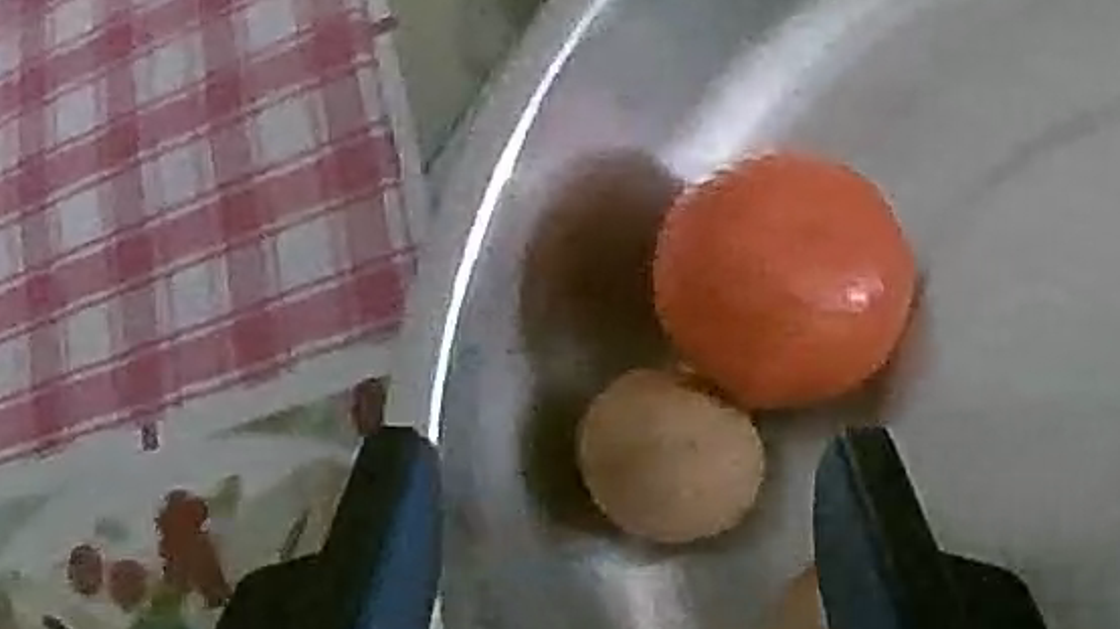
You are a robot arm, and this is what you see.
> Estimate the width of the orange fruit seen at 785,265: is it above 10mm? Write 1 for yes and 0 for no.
1
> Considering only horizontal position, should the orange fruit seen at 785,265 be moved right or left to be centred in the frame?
Left
